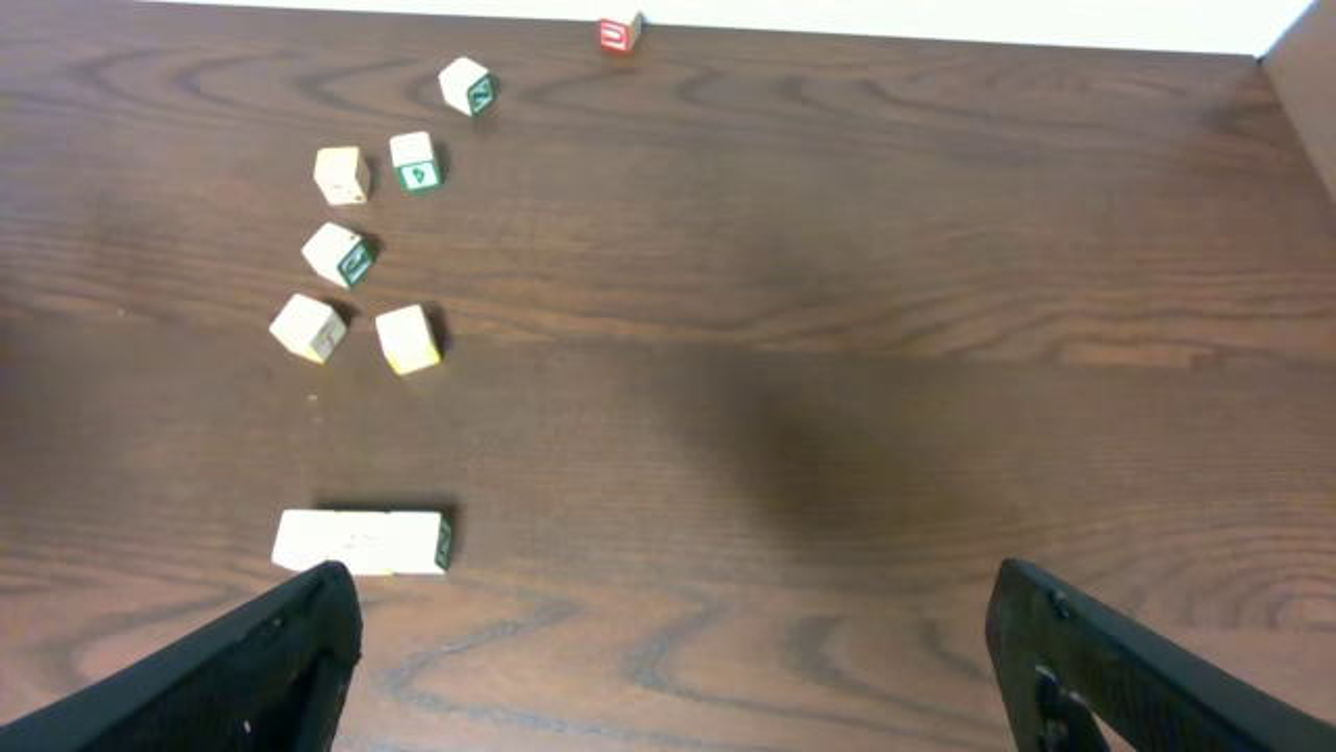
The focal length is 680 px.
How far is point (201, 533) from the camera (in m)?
0.416
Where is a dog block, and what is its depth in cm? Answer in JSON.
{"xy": [466, 80], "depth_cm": 55.4}
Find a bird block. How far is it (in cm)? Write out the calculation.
Position in the image: (307, 326)
Endpoints: (291, 352), (326, 305)
Apparent span = sqrt((326 - 291)**2 + (352 - 305)**2) = 59 px
Physical span ~ 3.8 cm
Depth = focal length * physical span / apparent span = 680 * 3.8 / 59 = 43.8 cm
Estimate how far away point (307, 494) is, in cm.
42.8
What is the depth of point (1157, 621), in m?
0.408
